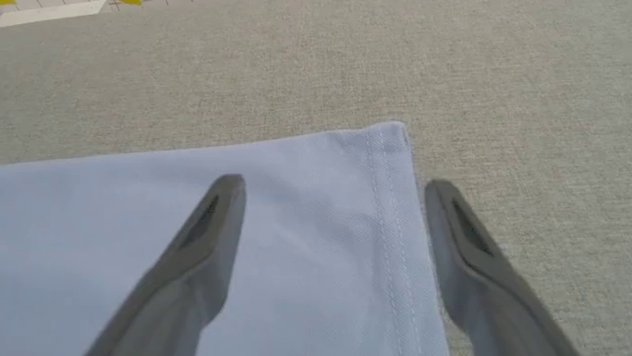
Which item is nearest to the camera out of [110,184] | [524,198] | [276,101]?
[524,198]

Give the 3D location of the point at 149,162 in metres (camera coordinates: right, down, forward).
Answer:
(-0.082, -0.008, 0.225)

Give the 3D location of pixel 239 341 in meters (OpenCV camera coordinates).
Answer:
(-0.027, 0.057, 0.165)

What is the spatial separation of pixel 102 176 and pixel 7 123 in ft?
0.29

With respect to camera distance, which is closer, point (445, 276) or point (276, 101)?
point (445, 276)

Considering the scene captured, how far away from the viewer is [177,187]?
0.697 feet

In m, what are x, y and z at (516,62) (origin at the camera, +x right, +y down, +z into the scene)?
(0.113, -0.065, 0.253)

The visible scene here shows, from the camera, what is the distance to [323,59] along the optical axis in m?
0.27

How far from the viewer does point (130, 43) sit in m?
0.31

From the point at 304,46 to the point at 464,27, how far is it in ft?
0.34

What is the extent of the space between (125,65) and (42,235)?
132mm

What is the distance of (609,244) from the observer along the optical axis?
0.18 m

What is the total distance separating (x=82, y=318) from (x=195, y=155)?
3.38 inches

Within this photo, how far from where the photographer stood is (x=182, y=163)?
8.77 inches

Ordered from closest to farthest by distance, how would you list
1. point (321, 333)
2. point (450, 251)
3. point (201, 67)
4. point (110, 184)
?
1. point (450, 251)
2. point (321, 333)
3. point (110, 184)
4. point (201, 67)

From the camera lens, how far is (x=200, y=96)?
25.8cm

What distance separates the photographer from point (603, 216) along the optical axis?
183 mm

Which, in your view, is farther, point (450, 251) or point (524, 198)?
point (524, 198)

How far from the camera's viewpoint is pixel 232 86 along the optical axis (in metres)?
0.26

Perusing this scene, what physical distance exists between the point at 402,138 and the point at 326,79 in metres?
0.07

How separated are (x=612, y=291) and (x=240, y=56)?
0.746 feet

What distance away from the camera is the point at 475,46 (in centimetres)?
26.7

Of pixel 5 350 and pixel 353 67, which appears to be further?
pixel 353 67
